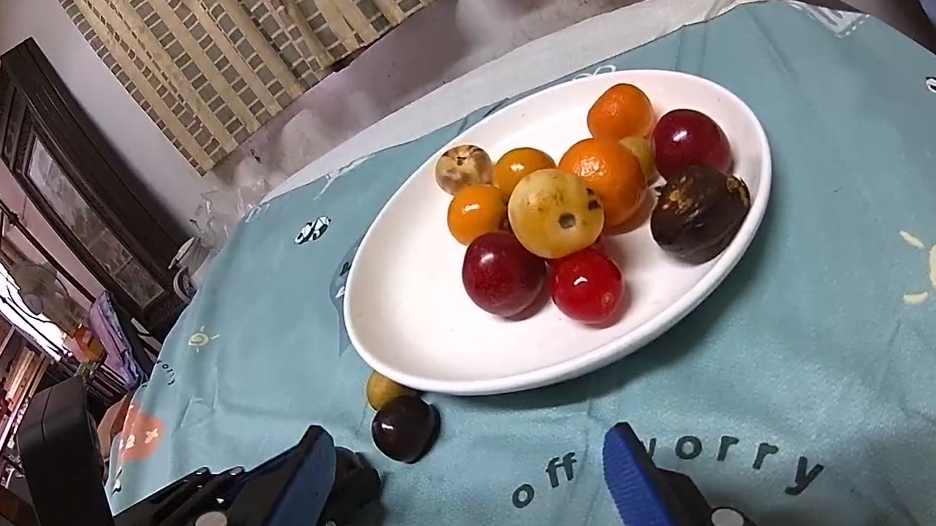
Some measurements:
the small round yellow-green fruit @ (557, 215) depth (inches) = 7
the large orange @ (609, 169)-the white plate closer to camera = large orange
